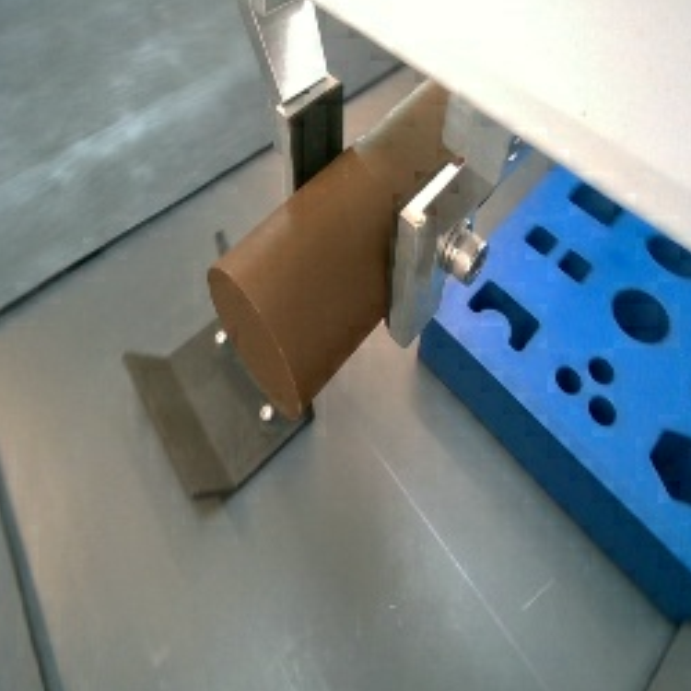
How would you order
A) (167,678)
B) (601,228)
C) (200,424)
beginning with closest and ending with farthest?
(167,678) → (200,424) → (601,228)

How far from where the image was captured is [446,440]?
35.0 cm

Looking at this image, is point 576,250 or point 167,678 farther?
point 576,250

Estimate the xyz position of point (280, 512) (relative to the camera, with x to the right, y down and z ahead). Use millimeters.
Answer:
(-49, 95, 326)

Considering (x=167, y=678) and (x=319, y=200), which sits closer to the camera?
(x=319, y=200)

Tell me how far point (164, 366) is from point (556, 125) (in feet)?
1.19

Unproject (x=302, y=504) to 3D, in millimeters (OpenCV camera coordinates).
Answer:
(-33, 91, 328)

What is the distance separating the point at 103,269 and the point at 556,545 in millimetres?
456

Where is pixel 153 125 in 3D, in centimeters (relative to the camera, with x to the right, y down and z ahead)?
(-21.0, -18.0, 46.7)

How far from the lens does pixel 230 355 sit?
38.2 centimetres

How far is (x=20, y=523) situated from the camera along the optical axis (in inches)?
12.80

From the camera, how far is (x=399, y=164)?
0.13m

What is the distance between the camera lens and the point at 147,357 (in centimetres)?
36.4

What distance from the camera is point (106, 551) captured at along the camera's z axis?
1.032 feet

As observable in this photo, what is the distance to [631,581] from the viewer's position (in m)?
0.30

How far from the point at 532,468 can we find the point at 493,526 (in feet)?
0.15

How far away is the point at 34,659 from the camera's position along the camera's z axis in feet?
0.90

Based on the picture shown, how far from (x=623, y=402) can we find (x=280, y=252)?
29.3 centimetres

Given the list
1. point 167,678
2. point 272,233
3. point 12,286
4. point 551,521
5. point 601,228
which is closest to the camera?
point 272,233

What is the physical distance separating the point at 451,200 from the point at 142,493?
31.4 centimetres

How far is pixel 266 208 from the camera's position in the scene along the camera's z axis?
478 mm

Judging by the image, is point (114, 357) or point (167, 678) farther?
point (114, 357)

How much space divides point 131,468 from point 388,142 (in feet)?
1.01
